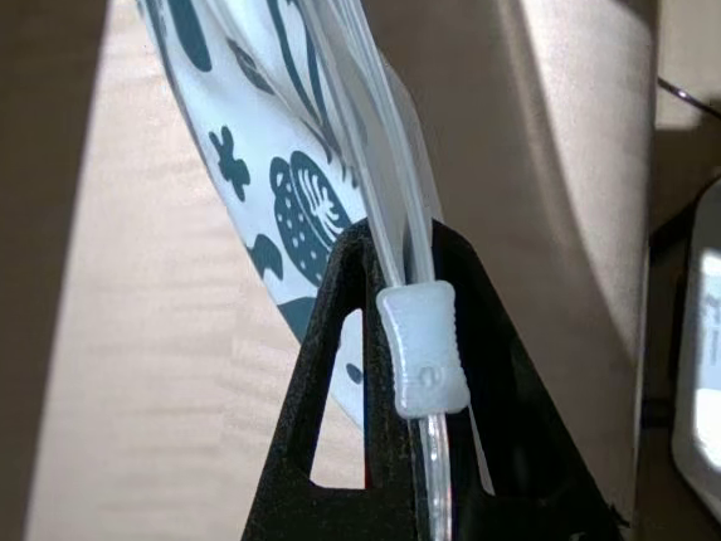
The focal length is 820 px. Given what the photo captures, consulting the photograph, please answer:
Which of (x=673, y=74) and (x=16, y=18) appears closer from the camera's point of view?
(x=16, y=18)

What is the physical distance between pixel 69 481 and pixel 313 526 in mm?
254

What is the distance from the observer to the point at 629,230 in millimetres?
268

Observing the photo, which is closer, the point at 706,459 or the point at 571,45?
the point at 571,45

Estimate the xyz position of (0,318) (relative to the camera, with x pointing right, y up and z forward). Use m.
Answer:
(-0.149, -0.020, 0.332)

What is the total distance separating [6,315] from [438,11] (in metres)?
0.208

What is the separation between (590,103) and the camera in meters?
0.269

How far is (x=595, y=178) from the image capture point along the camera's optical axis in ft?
0.872

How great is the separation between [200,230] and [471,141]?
0.104 meters

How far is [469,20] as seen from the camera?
0.282m

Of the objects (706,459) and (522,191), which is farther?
(706,459)

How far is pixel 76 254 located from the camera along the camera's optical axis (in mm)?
322

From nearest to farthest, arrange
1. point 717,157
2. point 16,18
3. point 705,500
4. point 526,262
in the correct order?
point 526,262 → point 16,18 → point 705,500 → point 717,157

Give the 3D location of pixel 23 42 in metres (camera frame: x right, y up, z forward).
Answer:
(-0.147, 0.100, 0.350)

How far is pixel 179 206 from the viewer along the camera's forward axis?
1.012 feet

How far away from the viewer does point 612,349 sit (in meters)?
0.256

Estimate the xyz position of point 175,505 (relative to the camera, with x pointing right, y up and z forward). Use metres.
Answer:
(-0.066, -0.083, 0.289)

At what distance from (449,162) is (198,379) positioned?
0.117 meters

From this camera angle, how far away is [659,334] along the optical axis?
3.140 ft

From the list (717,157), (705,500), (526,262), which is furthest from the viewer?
(717,157)

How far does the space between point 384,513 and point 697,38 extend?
1.083 meters

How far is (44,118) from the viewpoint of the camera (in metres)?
0.339

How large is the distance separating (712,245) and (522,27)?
54.0 cm
